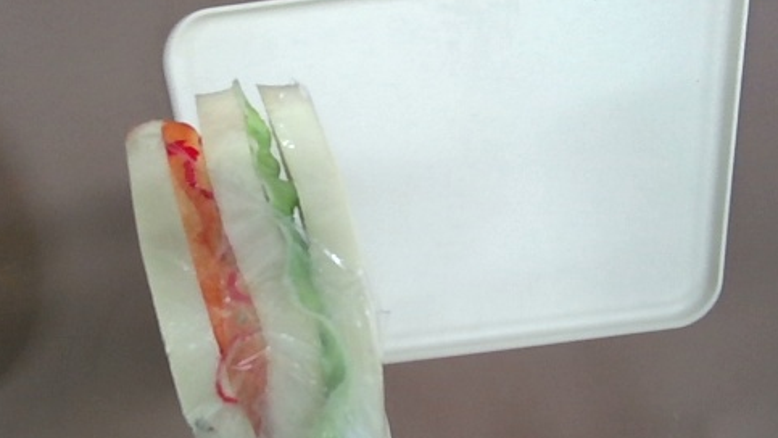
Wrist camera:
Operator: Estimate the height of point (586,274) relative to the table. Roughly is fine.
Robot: About 0 inches.
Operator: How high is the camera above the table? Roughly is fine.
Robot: About 17 inches.
